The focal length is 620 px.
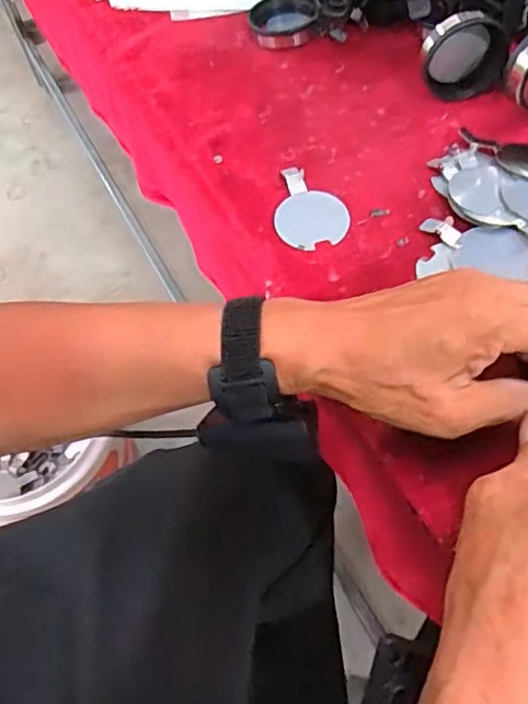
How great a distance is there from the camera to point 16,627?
0.44 metres

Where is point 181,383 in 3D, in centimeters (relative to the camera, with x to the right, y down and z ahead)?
(-4.4, 1.4, 33.1)

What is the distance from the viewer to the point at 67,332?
329 mm

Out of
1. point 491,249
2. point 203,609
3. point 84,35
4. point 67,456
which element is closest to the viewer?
point 491,249

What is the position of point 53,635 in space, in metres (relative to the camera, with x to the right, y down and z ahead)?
(-0.140, 0.183, 0.438)

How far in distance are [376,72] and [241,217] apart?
0.668 feet

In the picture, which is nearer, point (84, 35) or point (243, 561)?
point (243, 561)

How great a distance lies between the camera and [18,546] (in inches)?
19.83

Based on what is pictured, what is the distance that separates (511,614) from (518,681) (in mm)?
20

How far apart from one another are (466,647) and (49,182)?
1422mm

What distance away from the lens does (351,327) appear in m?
0.32

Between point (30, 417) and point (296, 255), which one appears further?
point (296, 255)

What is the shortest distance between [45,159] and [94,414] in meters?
1.30

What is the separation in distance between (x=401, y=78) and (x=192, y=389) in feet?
1.16

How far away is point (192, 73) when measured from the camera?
54.3 centimetres

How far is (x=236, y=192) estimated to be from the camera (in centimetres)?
46.2

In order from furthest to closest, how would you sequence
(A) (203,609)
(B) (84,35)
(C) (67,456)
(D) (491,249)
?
(C) (67,456) → (B) (84,35) → (A) (203,609) → (D) (491,249)

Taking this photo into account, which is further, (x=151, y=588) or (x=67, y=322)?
(x=151, y=588)

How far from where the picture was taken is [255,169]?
474 mm

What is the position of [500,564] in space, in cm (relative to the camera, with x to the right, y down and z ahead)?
(8.7, 7.6, 23.8)

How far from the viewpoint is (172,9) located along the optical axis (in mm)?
600

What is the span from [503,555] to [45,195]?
140.0 cm

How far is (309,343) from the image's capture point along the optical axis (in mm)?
321
